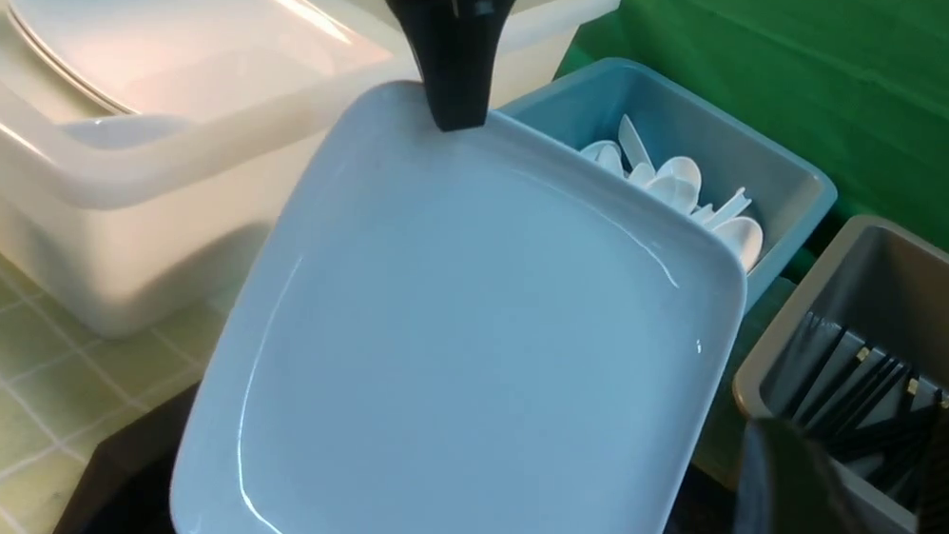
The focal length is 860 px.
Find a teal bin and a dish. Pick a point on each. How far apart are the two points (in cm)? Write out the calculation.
Teal bin: at (574, 108), depth ≈ 69.8 cm
Dish: at (460, 380), depth ≈ 36.9 cm
Difference in the image plane ≈ 18.1 cm
Depth difference = 69.8 - 36.9 = 32.9 cm
Distance = √(difference in the image plane² + depth difference²) = √(18.1² + 32.9²) = 37.6 cm
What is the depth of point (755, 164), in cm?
71.9
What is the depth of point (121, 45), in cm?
72.0
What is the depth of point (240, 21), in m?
0.813
